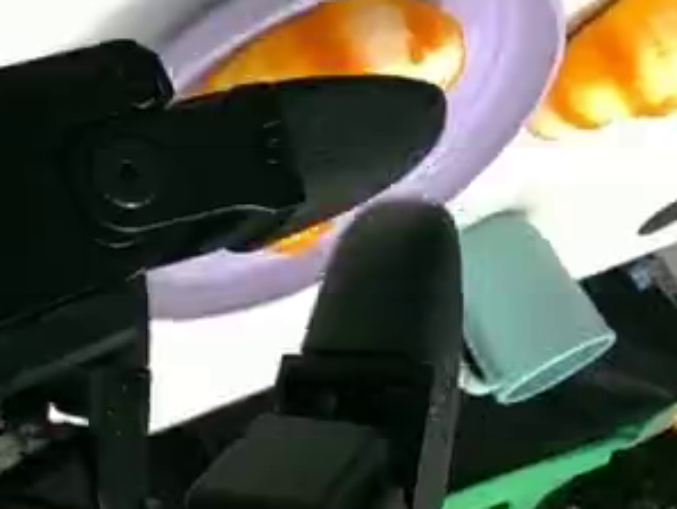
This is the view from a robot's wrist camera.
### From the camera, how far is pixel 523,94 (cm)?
Close to 36.7 cm.

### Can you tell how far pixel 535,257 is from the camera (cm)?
Maybe 52.4 cm.

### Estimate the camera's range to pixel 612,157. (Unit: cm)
54.7 cm, roughly.

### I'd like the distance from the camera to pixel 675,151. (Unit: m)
Looks like 0.596 m.

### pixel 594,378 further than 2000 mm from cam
No.

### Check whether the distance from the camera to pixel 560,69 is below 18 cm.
No.

